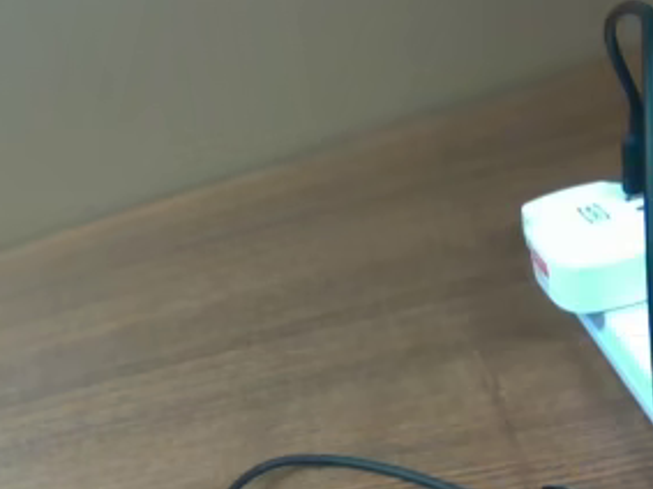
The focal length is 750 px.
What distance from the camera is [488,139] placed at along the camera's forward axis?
549 mm

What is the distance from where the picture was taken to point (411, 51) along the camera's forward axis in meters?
0.594

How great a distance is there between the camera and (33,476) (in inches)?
14.21

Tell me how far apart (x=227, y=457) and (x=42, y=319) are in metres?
0.217

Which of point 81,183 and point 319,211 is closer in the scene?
point 319,211

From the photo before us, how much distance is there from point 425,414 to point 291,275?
0.149m

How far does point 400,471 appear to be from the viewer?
0.317 m

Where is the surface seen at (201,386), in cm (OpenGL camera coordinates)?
(-6.7, -7.5, -39.3)

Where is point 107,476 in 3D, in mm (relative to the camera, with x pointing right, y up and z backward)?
(-106, -113, -350)

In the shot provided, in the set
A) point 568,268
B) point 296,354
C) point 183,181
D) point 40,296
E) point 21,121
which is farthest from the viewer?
point 183,181

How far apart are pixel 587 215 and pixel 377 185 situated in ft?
0.699

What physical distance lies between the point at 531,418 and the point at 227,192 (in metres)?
0.326

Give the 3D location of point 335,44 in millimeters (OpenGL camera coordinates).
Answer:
(4, 151, -581)

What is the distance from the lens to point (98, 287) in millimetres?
514

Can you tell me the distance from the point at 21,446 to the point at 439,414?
219 millimetres

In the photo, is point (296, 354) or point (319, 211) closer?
point (296, 354)

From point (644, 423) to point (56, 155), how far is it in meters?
0.456

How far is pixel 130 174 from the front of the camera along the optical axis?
0.605m

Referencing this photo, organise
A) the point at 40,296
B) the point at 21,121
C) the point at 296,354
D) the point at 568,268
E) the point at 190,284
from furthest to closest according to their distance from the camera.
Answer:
the point at 21,121, the point at 40,296, the point at 190,284, the point at 296,354, the point at 568,268

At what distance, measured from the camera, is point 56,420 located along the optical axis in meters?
0.395

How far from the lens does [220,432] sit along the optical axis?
0.360m

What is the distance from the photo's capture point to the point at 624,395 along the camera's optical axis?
329 mm

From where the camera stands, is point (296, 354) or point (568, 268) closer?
point (568, 268)
